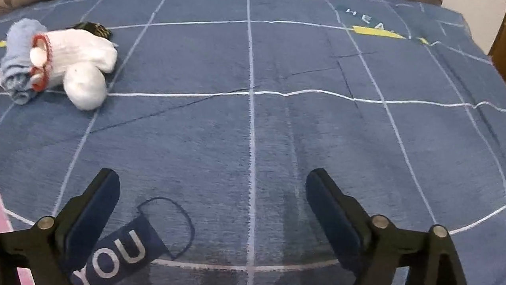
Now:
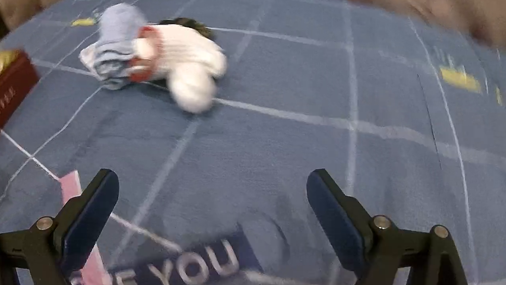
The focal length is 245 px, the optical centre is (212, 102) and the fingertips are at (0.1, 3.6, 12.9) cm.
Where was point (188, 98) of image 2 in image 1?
[81, 96]
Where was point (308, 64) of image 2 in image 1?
[204, 45]
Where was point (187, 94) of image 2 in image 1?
[79, 93]
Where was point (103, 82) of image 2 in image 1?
[13, 97]
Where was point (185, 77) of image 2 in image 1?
[76, 77]
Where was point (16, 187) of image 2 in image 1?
out of view
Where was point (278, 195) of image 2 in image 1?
[176, 174]
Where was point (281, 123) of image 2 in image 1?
[177, 105]
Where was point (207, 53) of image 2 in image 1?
[98, 51]
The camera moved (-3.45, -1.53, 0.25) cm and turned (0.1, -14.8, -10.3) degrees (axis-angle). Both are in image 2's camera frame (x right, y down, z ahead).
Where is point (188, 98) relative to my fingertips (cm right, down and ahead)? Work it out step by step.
In image 1: (81, 96)
Lens distortion: too large to triangulate
Depth by eye ≈ 19.1 cm
Right of the camera = (x - centre x) × depth / focal length = (188 - 212) × 19.1 / 245 = -1.9 cm
Down from the camera = (y - centre y) × depth / focal length = (98 - 102) × 19.1 / 245 = -0.3 cm
Offset = (right, down, depth) - fingertips = (-1.9, -0.3, 19.1) - (0.1, 3.6, 12.9) = (-2.0, -3.9, 6.2) cm
Would the fingertips close on that exact spot? no
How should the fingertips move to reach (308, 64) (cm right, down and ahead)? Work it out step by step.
In image 1: (204, 45)
Lens distortion: too large to triangulate
Depth by eye ≈ 23.8 cm
Right of the camera ≈ 9.9 cm
Down from the camera ≈ -3.9 cm
Offset = (right, down, depth) - fingertips = (9.9, -3.9, 23.8) - (0.1, 3.6, 12.9) = (9.8, -7.5, 10.9) cm
Would the fingertips close on that exact spot? no
